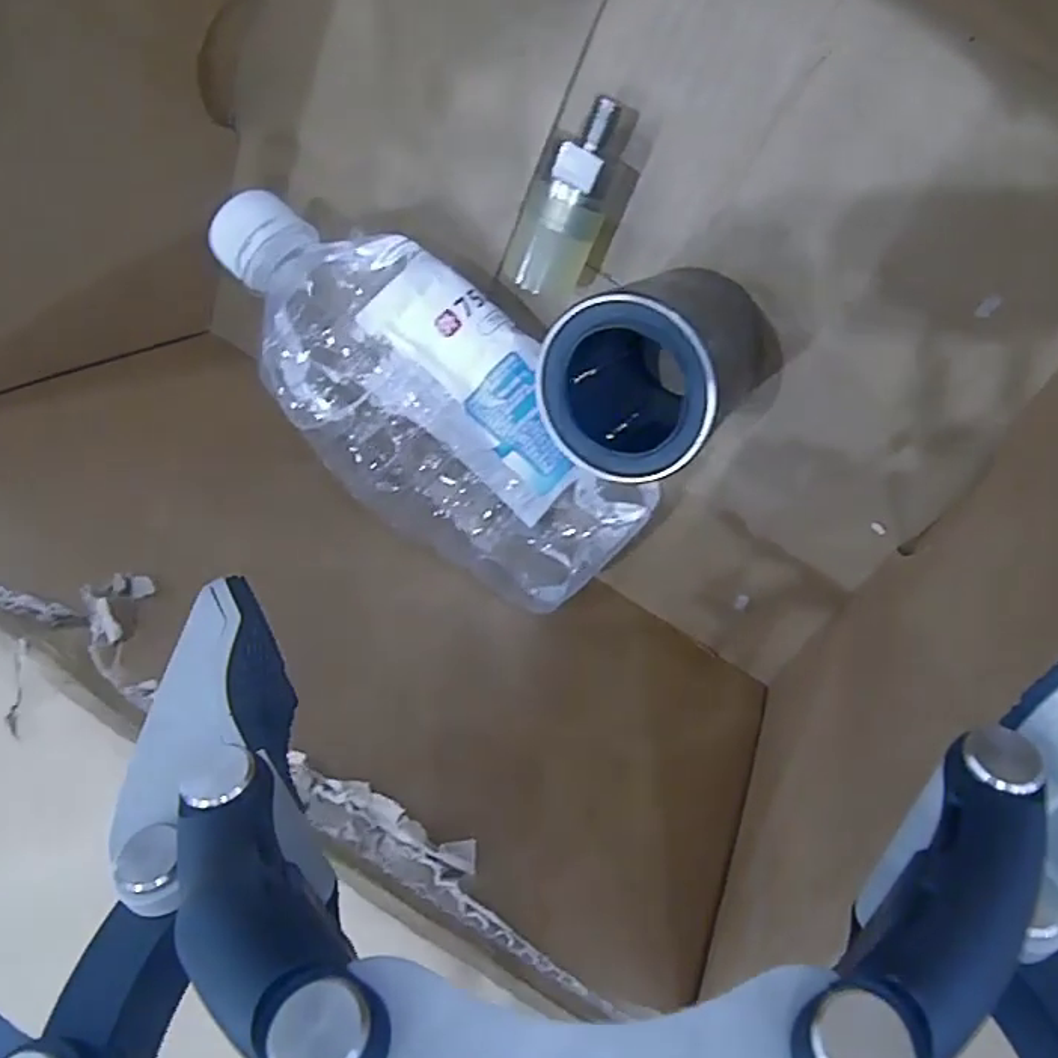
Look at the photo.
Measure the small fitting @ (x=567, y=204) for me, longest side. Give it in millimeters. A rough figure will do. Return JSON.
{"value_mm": 73}
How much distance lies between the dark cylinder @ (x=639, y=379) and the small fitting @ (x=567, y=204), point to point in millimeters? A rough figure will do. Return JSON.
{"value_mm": 66}
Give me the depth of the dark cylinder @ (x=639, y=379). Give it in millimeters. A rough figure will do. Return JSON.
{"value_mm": 235}
